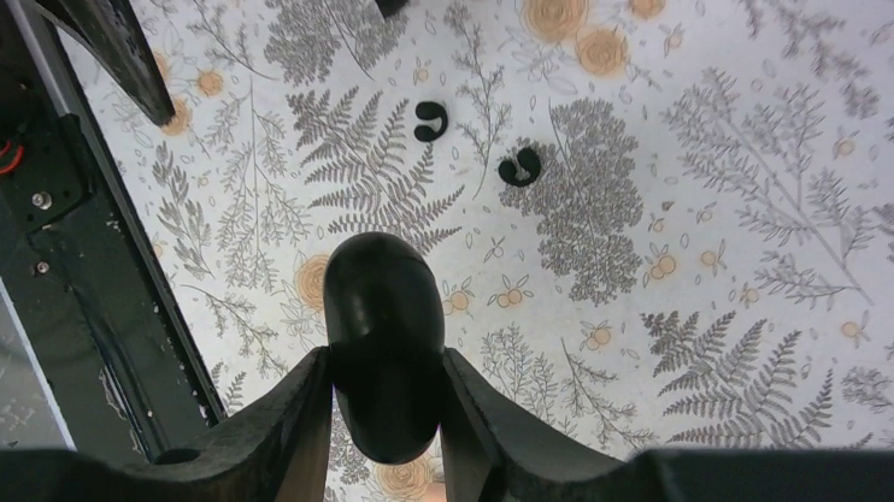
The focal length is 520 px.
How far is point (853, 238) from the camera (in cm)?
30.5
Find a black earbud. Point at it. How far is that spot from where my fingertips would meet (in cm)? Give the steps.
Where the fingertips would meet: at (385, 359), depth: about 14.9 cm
Black earbud: at (430, 111), depth: about 34.6 cm
Ahead = object depth - fingertip depth = 34.6 - 14.9 = 19.7 cm
Right of the fingertips: about 2.9 cm
Down from the fingertips: about -14.0 cm
Total distance = sqrt(ahead^2 + right^2 + down^2) = sqrt(19.7^2 + 2.9^2 + (-14.0)^2) = 24.3 cm
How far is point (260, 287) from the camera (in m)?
0.387
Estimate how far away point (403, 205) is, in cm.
36.2
